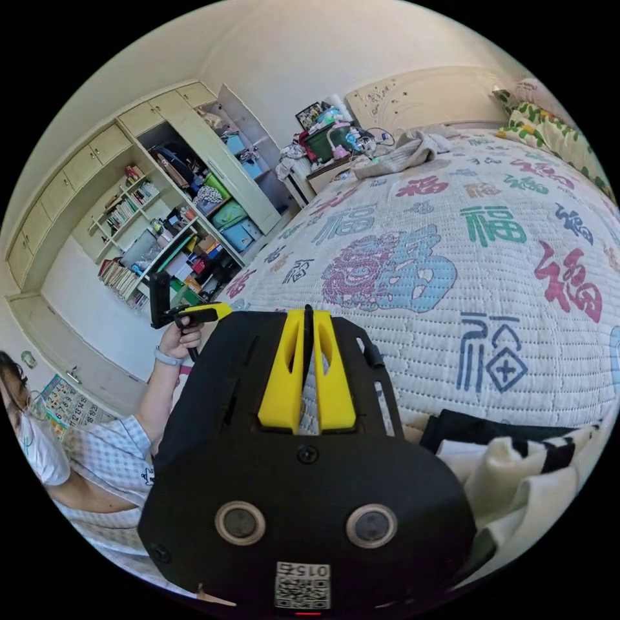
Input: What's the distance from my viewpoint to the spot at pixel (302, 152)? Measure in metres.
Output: That's 1.630 m.
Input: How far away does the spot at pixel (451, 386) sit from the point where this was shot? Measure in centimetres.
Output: Maybe 13.1 cm.
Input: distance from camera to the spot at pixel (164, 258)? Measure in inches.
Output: The spot at pixel (164, 258) sits about 73.1 in away.
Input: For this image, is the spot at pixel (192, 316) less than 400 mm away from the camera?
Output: Yep.
